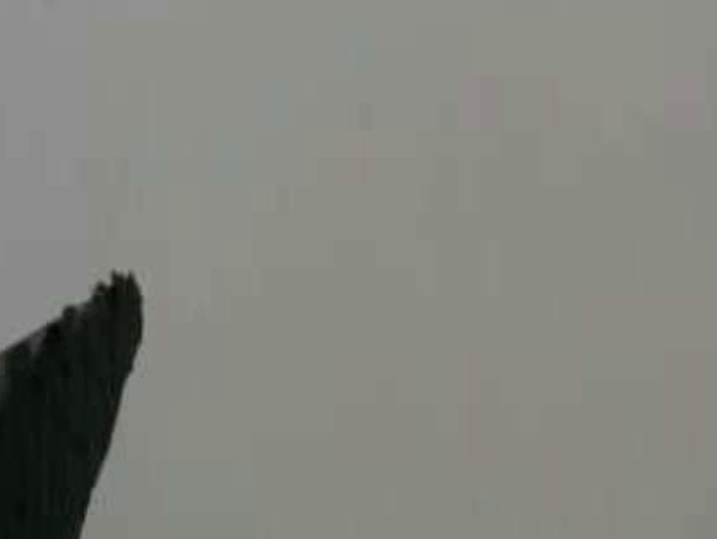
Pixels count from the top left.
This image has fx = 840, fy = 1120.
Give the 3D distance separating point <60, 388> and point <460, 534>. 23.4 inches
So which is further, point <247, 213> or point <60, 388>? point <247, 213>
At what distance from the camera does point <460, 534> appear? 26.3 inches
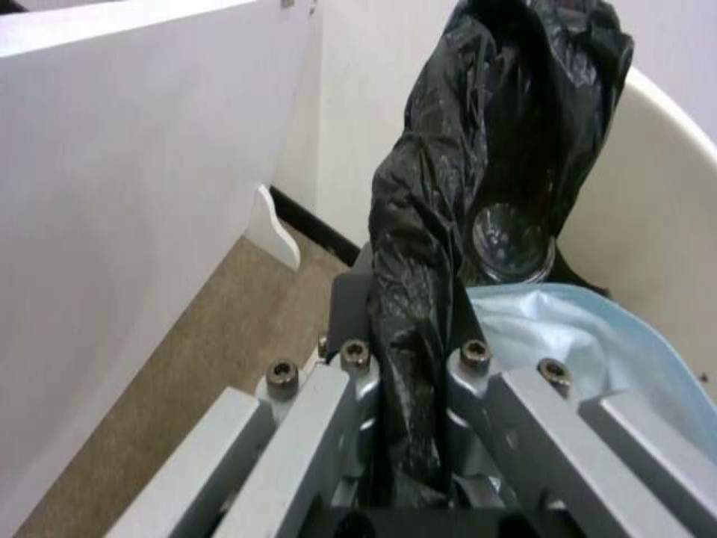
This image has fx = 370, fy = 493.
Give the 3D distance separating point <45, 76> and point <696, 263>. 15.1 inches
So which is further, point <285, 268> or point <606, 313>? point <285, 268>
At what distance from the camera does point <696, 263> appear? 7.8 inches
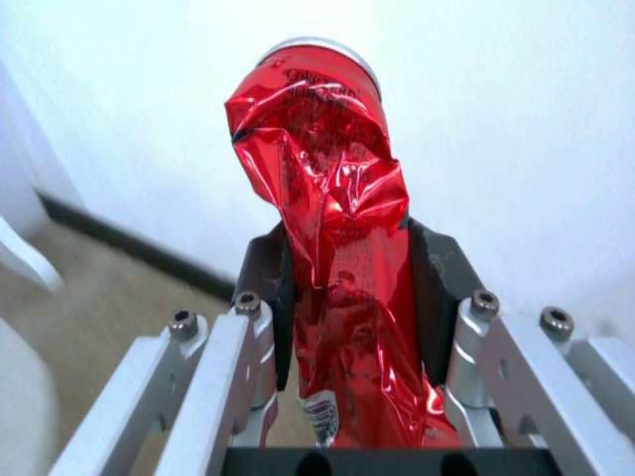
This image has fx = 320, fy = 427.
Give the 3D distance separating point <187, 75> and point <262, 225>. 7.0 inches
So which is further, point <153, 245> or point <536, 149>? point <153, 245>
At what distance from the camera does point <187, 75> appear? 16.0 inches
